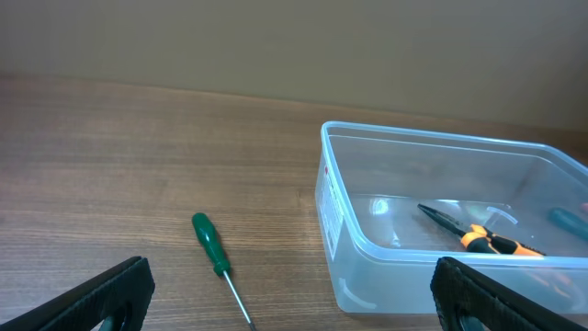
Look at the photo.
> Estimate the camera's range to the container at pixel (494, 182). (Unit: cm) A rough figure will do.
40
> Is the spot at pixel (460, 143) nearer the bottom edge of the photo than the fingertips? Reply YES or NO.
NO
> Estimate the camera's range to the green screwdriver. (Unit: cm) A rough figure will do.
29
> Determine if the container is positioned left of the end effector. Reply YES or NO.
NO
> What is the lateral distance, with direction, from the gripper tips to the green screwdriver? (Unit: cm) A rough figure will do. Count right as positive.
-9
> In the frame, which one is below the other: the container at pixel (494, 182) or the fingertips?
the fingertips
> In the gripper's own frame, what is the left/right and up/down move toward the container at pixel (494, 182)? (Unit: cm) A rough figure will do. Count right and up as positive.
[27, -12]
